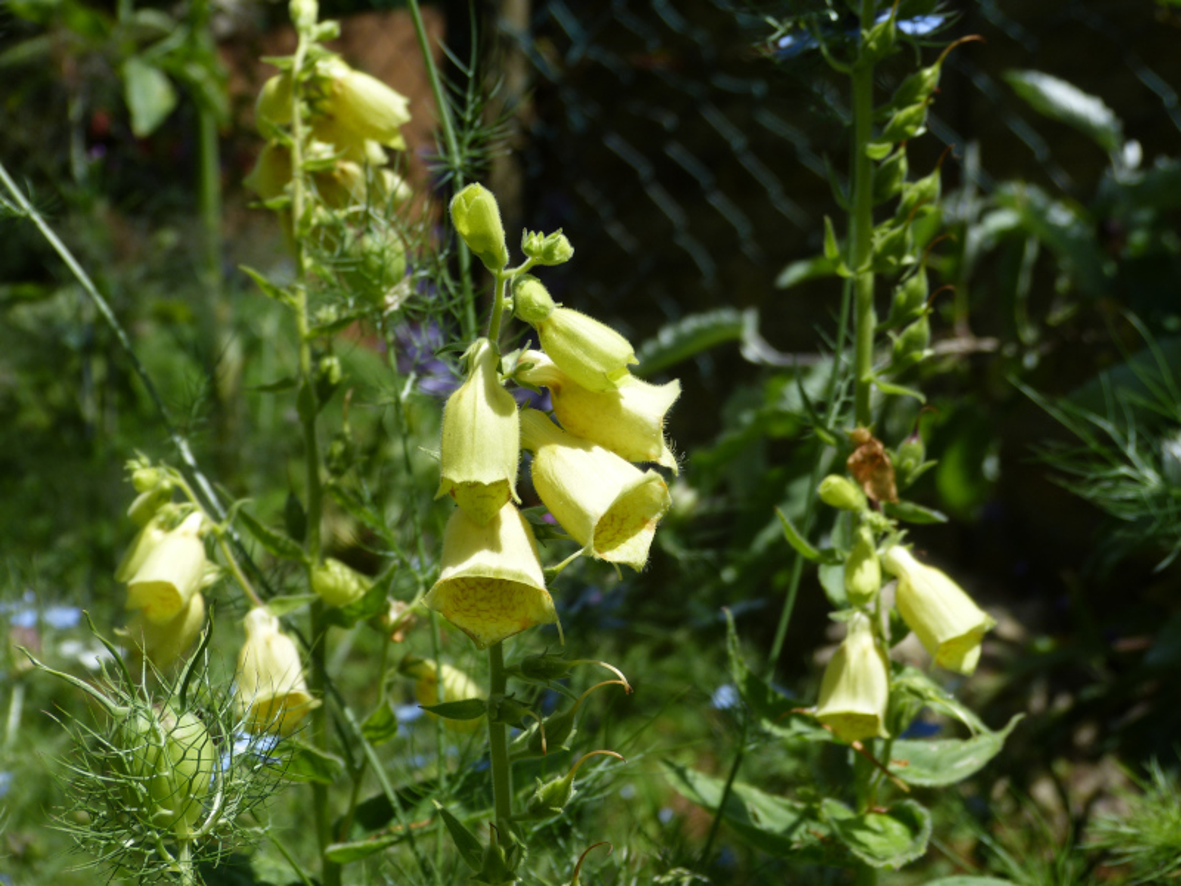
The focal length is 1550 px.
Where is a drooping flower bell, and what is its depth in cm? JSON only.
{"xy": [480, 439], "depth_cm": 37.7}
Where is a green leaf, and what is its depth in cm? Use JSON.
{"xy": [758, 814], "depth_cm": 50.1}
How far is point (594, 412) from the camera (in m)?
0.402
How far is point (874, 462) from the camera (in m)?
0.474
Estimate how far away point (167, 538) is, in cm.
45.4
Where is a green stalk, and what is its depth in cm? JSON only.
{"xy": [499, 749], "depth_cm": 39.6}
